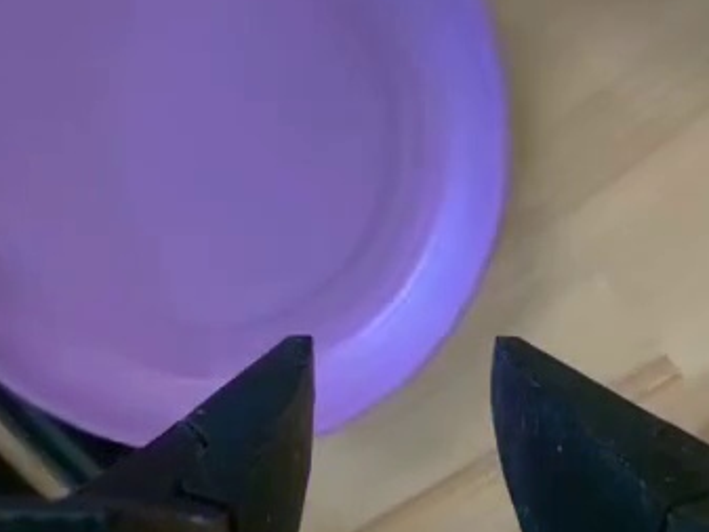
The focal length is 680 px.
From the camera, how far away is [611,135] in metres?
0.18

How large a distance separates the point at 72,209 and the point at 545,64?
152 millimetres

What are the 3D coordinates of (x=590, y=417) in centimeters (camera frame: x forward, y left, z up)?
(7.7, -2.6, -1.7)

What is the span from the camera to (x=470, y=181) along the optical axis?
0.18m

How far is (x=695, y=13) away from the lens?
17.0 cm

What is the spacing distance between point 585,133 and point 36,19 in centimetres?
16.2

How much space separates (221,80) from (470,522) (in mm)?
170

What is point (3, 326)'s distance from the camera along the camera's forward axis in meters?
0.22

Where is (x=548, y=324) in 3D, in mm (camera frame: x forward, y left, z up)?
(209, -59, -18)

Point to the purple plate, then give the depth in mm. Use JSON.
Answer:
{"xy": [156, 139], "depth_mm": 208}

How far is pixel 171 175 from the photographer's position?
0.21 meters

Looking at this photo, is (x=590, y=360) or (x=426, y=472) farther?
(x=426, y=472)

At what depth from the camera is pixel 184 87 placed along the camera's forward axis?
201mm

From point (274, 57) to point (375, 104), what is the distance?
1.25 inches

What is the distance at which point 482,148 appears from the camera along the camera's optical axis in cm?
17.1

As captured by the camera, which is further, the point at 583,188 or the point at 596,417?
the point at 583,188

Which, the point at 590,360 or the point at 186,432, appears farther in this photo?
the point at 590,360

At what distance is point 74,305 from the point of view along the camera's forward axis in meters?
0.23
